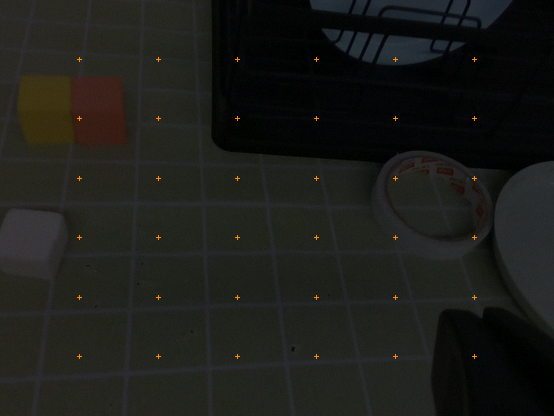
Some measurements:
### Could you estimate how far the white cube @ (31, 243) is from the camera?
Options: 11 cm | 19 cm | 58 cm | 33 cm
33 cm

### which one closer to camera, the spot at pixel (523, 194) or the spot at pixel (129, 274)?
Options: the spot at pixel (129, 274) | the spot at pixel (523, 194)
the spot at pixel (129, 274)

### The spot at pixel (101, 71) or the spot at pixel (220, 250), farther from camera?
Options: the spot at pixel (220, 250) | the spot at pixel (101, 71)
the spot at pixel (101, 71)

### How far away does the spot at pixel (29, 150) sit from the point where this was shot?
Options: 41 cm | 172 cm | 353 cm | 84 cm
41 cm

